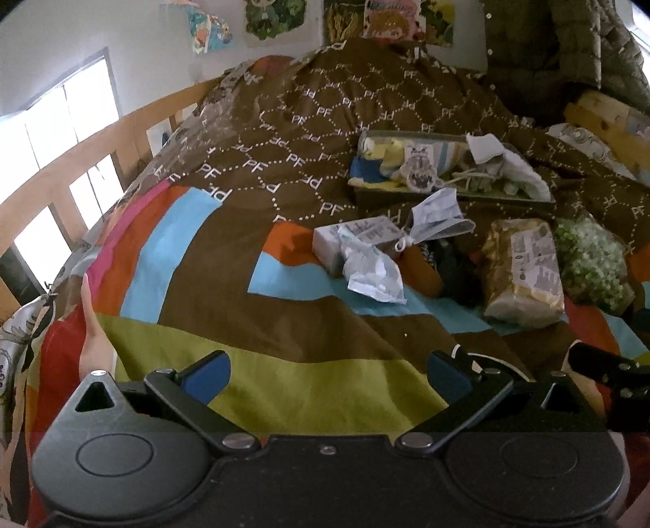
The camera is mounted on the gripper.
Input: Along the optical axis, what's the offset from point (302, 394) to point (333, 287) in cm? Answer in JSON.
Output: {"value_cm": 9.9}
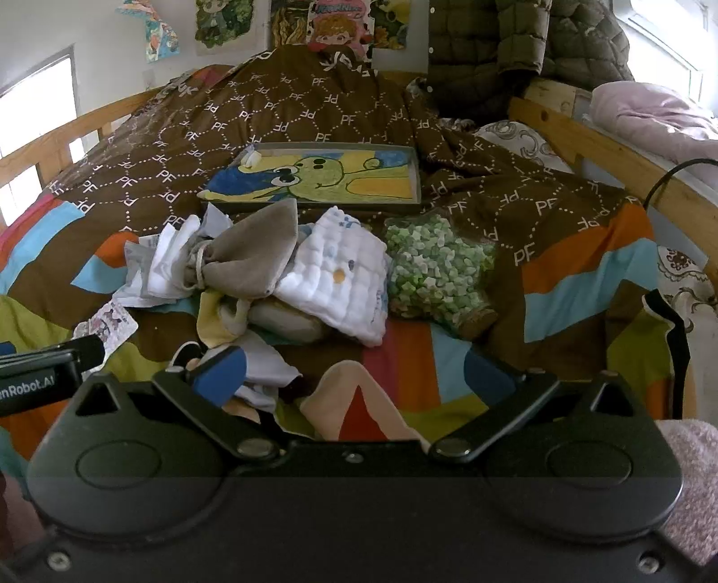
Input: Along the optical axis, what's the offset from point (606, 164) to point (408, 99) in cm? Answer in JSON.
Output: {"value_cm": 40.4}
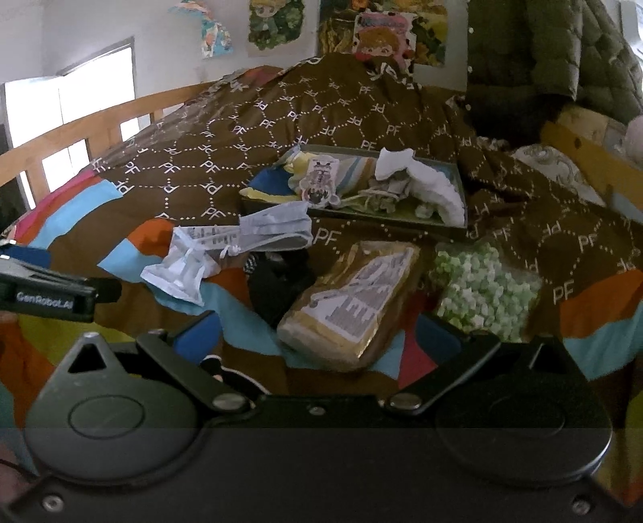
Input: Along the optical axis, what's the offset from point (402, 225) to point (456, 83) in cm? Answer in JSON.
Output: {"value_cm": 58.6}
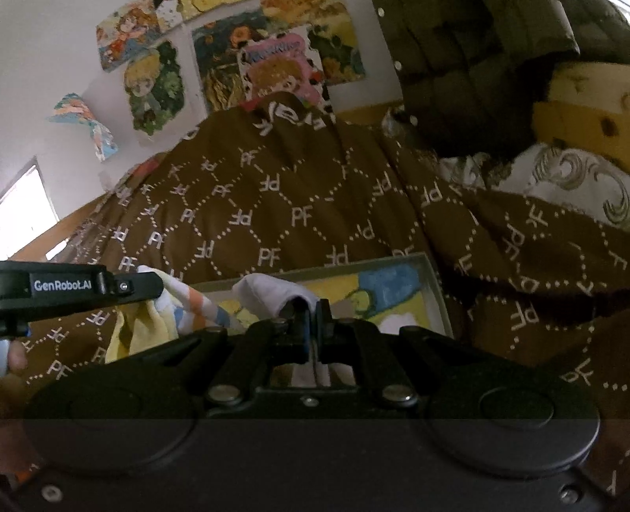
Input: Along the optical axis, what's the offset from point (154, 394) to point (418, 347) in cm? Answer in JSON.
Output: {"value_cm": 2.5}
